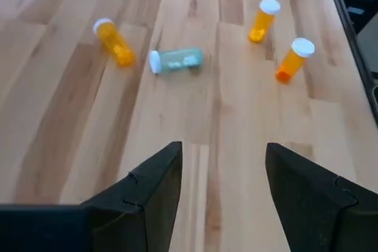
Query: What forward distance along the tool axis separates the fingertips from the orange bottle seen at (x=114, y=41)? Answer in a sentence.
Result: Ignoring sideways offset, the orange bottle seen at (x=114, y=41) is ahead of the fingertips along the gripper's axis by 233 millimetres.
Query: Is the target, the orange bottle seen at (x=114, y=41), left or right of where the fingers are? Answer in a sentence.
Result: To reach the orange bottle seen at (x=114, y=41), the hand has to go left.
